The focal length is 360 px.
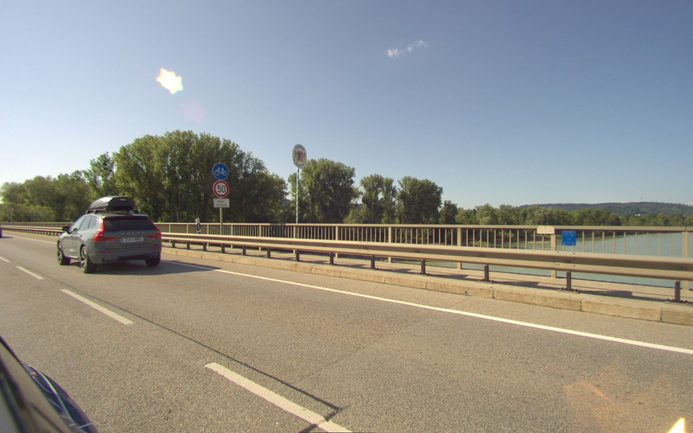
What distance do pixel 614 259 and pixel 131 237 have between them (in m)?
10.6

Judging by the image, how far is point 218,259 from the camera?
11.9m

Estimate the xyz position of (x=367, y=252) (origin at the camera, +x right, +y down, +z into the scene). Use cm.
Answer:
(60, 80, 809)

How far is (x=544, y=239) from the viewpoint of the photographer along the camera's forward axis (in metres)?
7.13

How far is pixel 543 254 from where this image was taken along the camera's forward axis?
5.78 metres

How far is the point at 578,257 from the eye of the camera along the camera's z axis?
5500 mm

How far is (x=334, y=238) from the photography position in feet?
35.4

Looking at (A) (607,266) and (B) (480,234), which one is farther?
(B) (480,234)

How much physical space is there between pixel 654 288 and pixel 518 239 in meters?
2.22

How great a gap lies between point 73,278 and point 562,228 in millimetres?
11065

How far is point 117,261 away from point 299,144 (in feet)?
20.5

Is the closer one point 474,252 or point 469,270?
point 474,252

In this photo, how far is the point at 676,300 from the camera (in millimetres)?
5032

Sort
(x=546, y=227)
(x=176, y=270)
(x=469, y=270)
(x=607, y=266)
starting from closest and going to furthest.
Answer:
(x=607, y=266)
(x=546, y=227)
(x=469, y=270)
(x=176, y=270)

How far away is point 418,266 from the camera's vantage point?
8.62m

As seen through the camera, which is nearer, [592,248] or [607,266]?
[607,266]

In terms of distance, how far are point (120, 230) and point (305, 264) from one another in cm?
491

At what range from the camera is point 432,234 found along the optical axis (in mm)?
8580

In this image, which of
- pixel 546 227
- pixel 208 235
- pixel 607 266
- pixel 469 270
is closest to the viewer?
pixel 607 266

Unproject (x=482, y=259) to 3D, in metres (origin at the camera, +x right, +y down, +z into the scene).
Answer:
(2.53, 0.77, 6.47)

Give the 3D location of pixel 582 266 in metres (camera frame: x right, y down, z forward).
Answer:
(3.69, 0.76, 5.52)

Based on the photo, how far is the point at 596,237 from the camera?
657cm

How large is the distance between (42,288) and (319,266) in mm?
5957
